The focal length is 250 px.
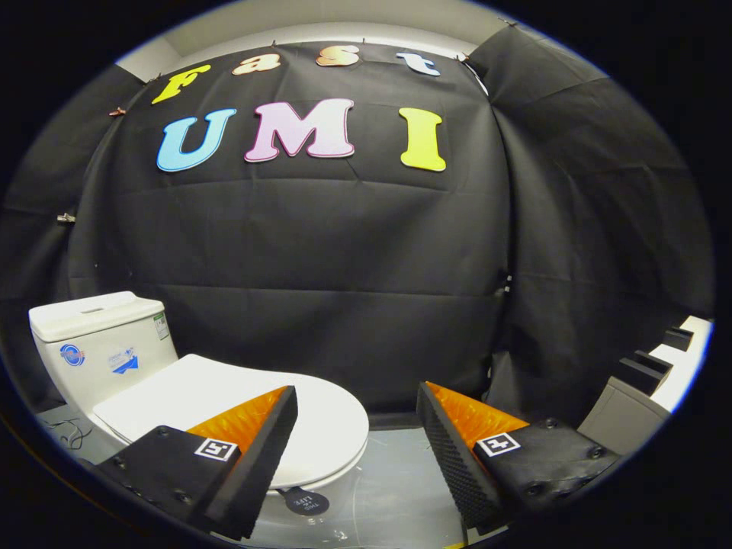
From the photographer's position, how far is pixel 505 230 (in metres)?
0.830

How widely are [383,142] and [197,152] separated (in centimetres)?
69.9

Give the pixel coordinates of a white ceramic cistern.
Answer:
[96,343]

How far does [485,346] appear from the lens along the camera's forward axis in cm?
91.3

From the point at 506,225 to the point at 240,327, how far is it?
1082 millimetres

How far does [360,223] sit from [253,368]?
71.5 centimetres

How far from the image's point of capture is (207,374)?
1.423 feet

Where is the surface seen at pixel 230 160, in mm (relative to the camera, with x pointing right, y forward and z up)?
(-473, 679, 467)

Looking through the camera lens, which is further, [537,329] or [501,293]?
[501,293]

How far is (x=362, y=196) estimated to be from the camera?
0.768 metres

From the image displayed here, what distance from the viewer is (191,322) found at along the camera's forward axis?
728mm

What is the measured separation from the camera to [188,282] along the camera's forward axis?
712 mm

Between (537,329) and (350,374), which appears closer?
(537,329)

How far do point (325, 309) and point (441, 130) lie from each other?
0.899 m

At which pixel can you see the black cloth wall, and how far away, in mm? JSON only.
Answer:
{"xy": [335, 252], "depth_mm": 784}

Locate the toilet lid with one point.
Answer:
(320, 416)

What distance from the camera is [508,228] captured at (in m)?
0.828

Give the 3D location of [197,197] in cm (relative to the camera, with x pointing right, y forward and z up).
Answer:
(-59.5, 67.5, 32.0)

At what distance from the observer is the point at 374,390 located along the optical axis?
0.874m
